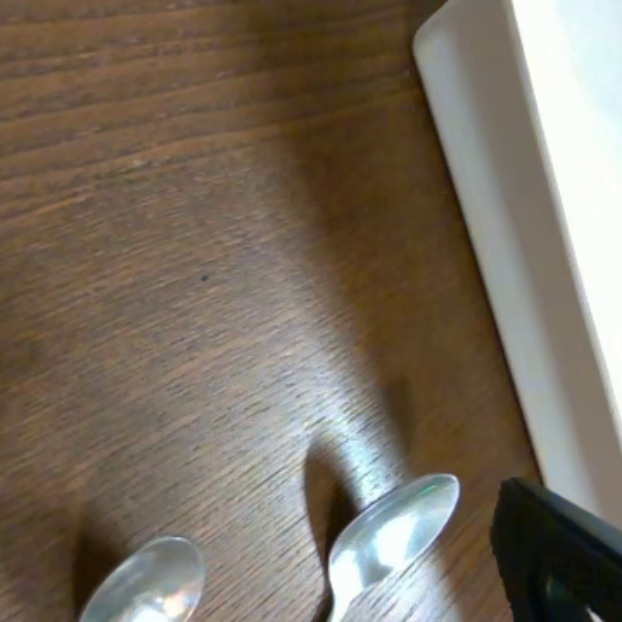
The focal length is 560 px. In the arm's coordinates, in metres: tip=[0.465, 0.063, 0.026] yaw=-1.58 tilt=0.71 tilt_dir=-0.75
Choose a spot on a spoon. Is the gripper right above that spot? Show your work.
Spoon: pixel (387, 536)
Going straight down, the gripper lands at: (155, 464)
Offset right in the image ≈ 0.059 m
Offset up in the image ≈ -0.021 m
Image right, in the arm's axes = (cos(yaw), sin(yaw)) = (cos(-1.58), sin(-1.58)) = (-0.009, -1.000)
Image up, in the arm's axes = (-sin(yaw), cos(yaw)) = (1.000, -0.009)
Move = offset right · image right + offset up · image up = 0.059 · (-0.009, -1.000) + (-0.021) · (1.000, -0.009) = (-0.022, -0.059) m
Target = tip + move = (0.465, 0.063) + (-0.022, -0.059) = (0.443, 0.004) m
Length of the move = √((-0.022)² + (-0.059)²) = 0.063 m
Lined up (within 0.02 m)? 0.063 ≥ 0.02, so no
